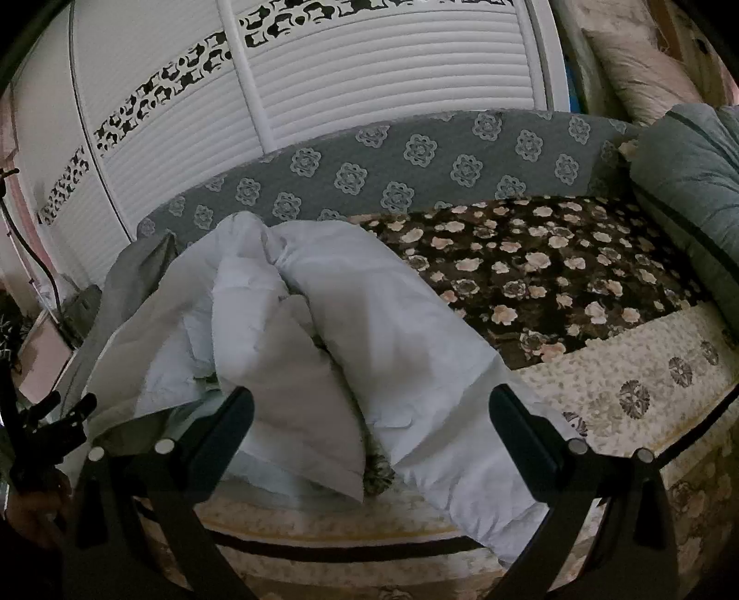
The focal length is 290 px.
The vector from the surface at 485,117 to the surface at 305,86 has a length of 55.3 centimeters.
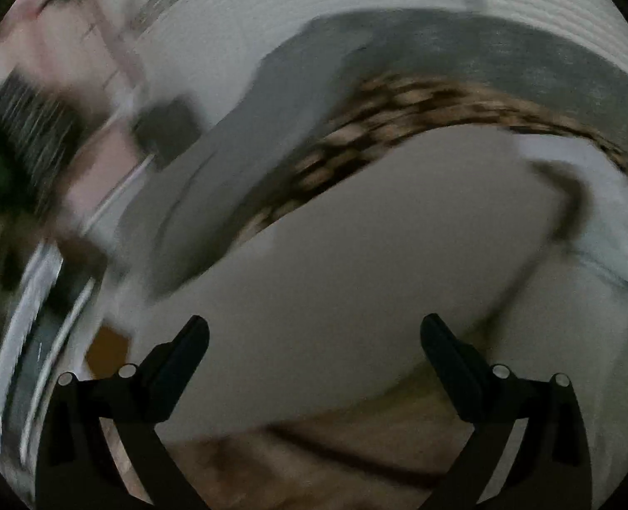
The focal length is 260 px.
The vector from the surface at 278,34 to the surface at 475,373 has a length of 124.0 centimeters.
